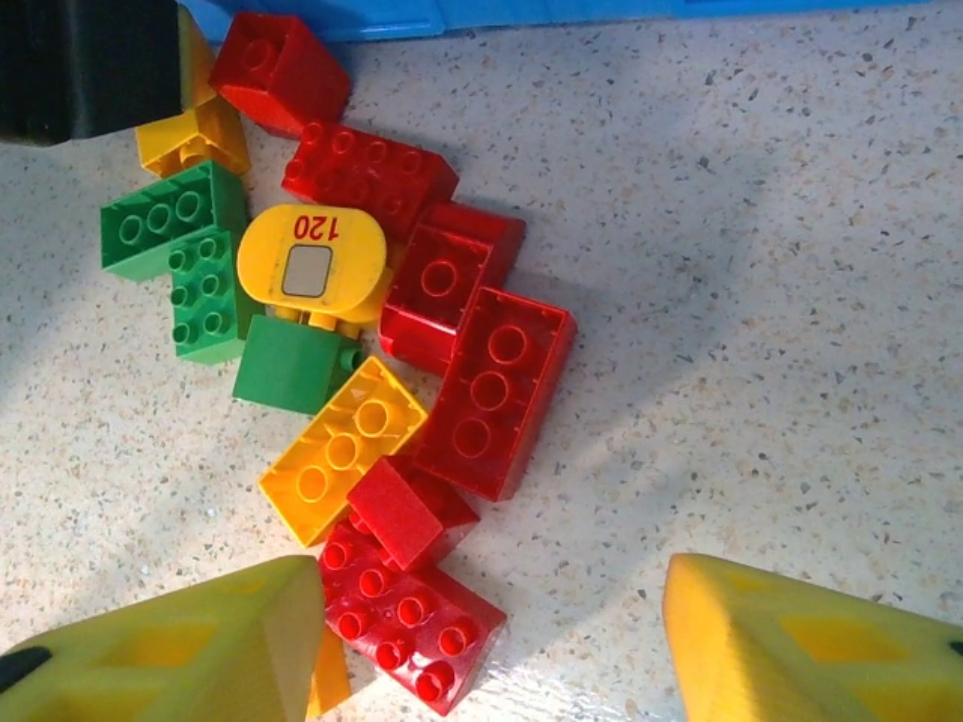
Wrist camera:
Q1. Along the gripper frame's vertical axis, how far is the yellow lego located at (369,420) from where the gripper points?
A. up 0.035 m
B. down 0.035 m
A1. B

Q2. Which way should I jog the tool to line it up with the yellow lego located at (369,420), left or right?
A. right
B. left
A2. B

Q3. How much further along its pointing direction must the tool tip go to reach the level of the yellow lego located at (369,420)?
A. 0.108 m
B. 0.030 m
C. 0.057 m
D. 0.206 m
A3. A

